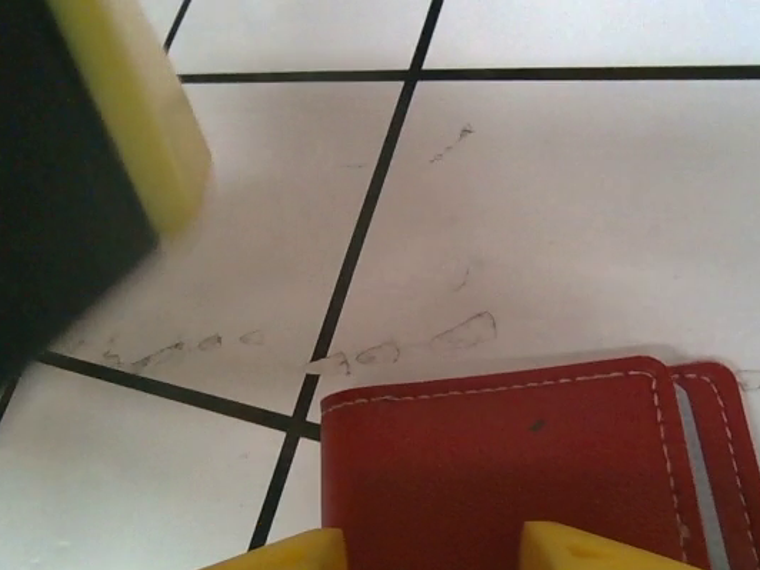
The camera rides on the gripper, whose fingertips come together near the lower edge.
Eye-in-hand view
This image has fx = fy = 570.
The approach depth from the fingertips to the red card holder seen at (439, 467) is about 0.6 inches.
